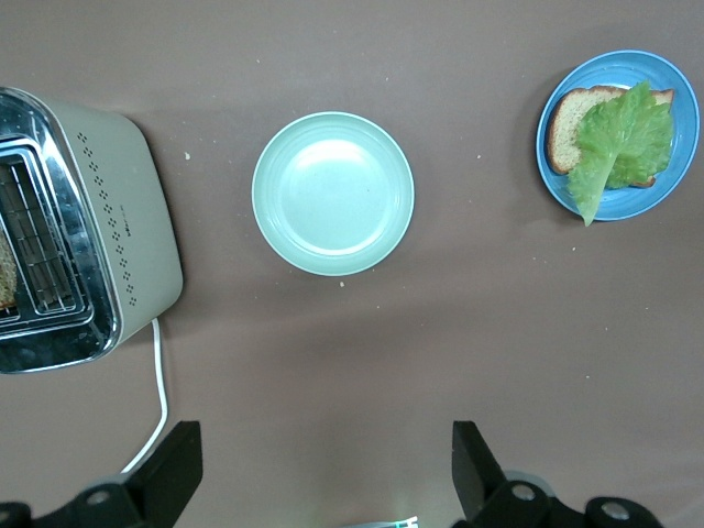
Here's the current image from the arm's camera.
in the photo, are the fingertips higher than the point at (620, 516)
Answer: yes
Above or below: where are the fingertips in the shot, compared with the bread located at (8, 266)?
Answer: below
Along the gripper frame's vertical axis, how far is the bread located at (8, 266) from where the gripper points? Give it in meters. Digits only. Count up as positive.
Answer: 0.045
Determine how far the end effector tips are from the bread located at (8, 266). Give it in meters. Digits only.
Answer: 0.377
